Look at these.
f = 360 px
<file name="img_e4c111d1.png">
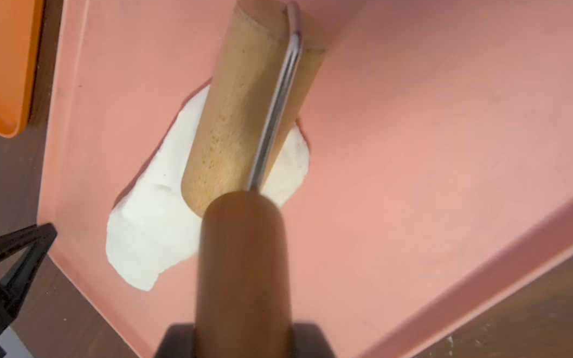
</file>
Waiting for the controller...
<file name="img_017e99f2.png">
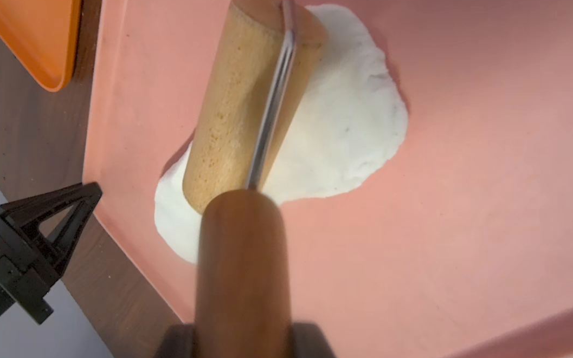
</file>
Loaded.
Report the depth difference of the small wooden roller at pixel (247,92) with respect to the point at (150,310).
-28.1 centimetres.
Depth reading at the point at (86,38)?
23.9 centimetres.
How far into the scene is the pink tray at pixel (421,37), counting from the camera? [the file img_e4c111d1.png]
15.9 centimetres.
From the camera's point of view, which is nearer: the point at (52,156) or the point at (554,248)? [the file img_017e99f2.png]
The point at (554,248).
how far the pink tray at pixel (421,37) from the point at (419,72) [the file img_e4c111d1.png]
1.4 centimetres.
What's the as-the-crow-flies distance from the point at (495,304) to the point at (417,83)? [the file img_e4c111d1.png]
10.3 centimetres.
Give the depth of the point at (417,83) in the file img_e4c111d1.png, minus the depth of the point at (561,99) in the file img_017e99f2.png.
3.0 centimetres.
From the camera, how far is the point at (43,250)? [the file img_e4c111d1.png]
33.0 centimetres.
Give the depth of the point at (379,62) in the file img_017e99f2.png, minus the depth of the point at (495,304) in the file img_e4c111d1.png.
-4.5 centimetres.
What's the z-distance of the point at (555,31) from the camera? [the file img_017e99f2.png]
12.9 centimetres.
